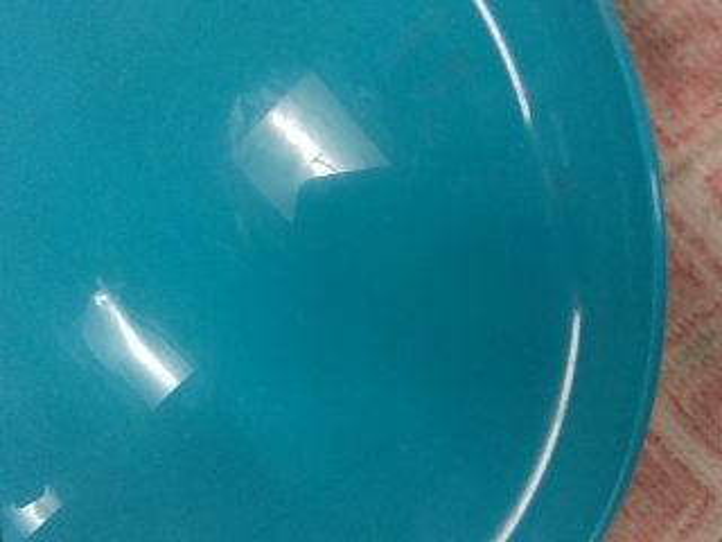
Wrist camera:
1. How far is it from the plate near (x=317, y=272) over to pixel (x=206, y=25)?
~0.040 metres.
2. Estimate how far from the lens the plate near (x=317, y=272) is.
~0.105 metres.
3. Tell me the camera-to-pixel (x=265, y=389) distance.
~0.112 metres.
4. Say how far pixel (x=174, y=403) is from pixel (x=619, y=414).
~0.071 metres.
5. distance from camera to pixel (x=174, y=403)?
~0.117 metres.
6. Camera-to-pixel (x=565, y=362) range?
~0.096 metres.
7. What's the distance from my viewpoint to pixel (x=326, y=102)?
~0.100 metres.
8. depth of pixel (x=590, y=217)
~0.090 metres.
